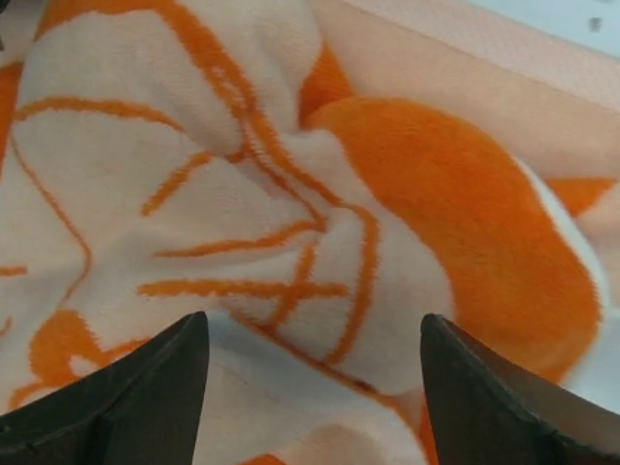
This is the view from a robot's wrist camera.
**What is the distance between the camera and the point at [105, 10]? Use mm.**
175 mm

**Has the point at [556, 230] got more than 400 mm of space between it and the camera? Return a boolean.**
False

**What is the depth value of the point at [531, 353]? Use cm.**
17.2 cm

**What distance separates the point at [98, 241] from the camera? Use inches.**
7.6 in

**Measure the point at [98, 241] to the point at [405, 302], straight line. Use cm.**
10.5 cm

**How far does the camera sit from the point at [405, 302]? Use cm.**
16.2 cm

